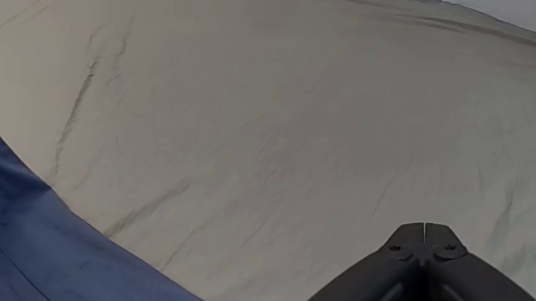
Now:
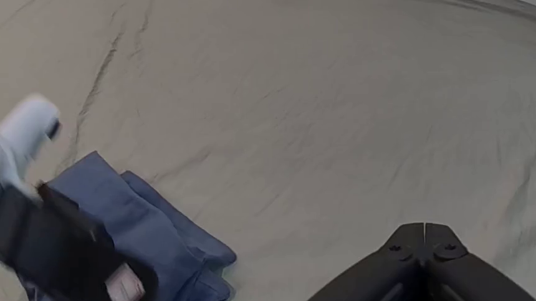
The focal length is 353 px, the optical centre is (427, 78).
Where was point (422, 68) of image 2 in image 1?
[402, 93]
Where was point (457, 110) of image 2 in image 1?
[438, 136]
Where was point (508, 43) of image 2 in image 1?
[488, 65]
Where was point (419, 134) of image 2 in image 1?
[401, 161]
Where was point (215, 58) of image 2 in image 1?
[194, 84]
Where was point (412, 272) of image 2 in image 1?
on the gripper
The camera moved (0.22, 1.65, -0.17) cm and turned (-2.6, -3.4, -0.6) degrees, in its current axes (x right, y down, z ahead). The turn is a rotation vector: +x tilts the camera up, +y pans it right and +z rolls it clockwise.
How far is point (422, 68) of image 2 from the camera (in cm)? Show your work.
In image 1: (402, 93)
Lens distortion: small
Corrected for the turn = (402, 93) rotated by (2.6, 3.4, 0.6) degrees = (423, 77)
Disparity in y = 77 - 68 = 9 px, too small to triangulate
Depth ≈ 70.1 cm
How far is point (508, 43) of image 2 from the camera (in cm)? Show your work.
In image 1: (488, 65)
Lens distortion: small
Corrected for the turn = (488, 65) rotated by (2.6, 3.4, 0.6) degrees = (510, 49)
Disparity in y = 49 - 43 = 6 px, too small to triangulate
Depth ≈ 93.2 cm
